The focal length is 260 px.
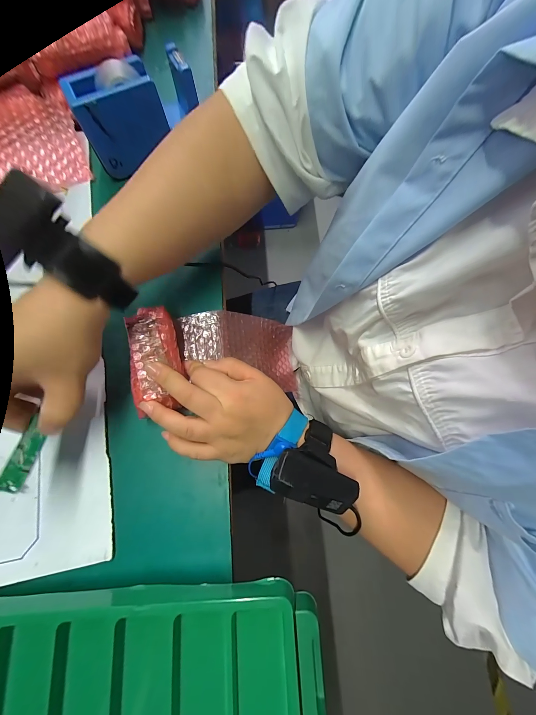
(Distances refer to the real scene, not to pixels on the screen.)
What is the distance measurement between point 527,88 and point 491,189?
3.9 cm

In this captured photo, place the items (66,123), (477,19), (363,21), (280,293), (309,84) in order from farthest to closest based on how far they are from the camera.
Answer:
(280,293) > (66,123) > (309,84) > (363,21) > (477,19)

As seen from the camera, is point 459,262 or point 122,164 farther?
point 122,164

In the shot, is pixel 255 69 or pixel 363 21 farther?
pixel 255 69

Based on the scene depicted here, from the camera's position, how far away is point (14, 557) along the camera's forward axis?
0.222m

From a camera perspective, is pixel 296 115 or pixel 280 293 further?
pixel 280 293

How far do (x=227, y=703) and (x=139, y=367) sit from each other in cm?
29.2

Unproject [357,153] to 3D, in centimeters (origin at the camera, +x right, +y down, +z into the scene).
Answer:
(6.9, -15.9, 20.2)

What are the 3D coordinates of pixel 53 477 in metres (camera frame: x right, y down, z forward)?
(-0.197, 0.110, 0.239)

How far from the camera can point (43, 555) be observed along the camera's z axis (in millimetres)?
223

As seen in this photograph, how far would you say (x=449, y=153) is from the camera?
14.8 cm

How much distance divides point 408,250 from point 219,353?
7.42 inches

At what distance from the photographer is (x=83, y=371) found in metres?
0.195

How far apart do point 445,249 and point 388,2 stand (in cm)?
14.0

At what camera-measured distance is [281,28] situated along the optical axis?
185 millimetres

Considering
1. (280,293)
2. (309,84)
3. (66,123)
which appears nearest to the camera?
(309,84)

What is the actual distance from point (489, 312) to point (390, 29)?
17.4 centimetres

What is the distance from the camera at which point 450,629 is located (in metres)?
0.209

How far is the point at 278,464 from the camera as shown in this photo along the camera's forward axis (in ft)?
0.709

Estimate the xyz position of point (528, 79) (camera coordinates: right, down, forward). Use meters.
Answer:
(0.118, -0.126, 0.118)

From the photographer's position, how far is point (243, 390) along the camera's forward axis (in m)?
0.236

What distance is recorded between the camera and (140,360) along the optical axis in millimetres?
232

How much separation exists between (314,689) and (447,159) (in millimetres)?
376
